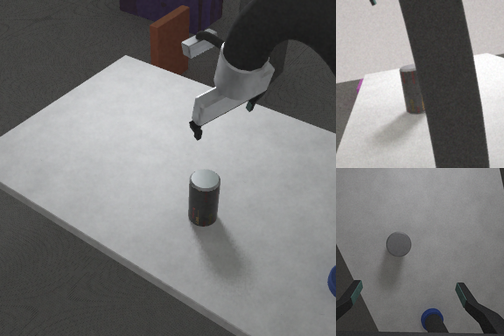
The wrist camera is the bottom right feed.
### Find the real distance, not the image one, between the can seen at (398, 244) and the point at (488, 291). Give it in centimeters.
Best guess: 46.2 cm.

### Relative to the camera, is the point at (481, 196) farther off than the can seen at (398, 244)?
Yes.

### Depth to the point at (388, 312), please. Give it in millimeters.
The camera is 431 mm from the point at (388, 312).

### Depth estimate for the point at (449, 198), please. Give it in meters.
Approximately 0.431 m.

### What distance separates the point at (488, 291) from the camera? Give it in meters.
It's 0.521 m away.

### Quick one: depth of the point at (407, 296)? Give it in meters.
That's 0.441 m.

